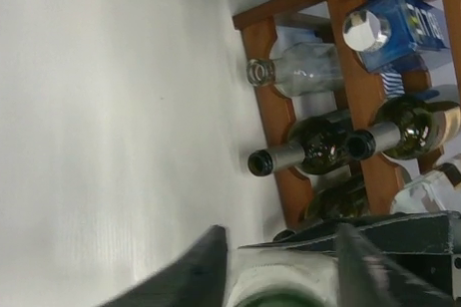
Q1. Should a rope on the labelled wine bottle at pixel <313, 152> be pulled rightwards to centre it in the frame?
A1. no

Q2. Which piece, left or right, would the labelled wine bottle at pixel <313, 152> land in if the picture were sliced top to bottom at a point between the labelled wine bottle at pixel <313, 152> and the blue bottle at pixel <393, 29>?
A2. left

